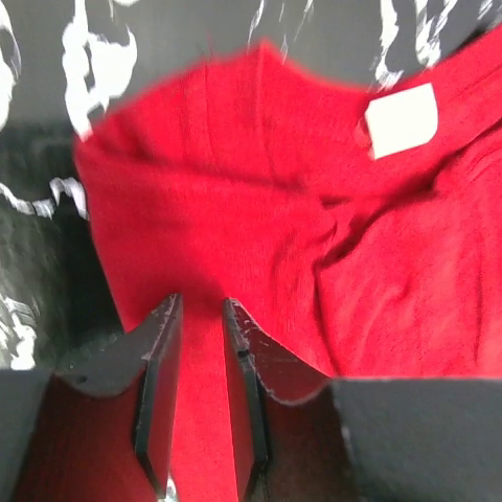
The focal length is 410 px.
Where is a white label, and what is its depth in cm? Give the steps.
Pixel: (401, 119)
Endpoints: (394, 94), (410, 147)
Size in the image = √((410 - 394)² + (147 - 94)²) = 55 px
Actual size ≈ 2.3 cm
Depth = focal length × actual size / size in the image = 410 × 2.3 / 55 = 17.1 cm
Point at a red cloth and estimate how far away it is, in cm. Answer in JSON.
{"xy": [233, 183], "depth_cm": 15.2}
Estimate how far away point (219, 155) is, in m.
0.151
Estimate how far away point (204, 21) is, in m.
0.141
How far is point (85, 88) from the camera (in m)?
0.132
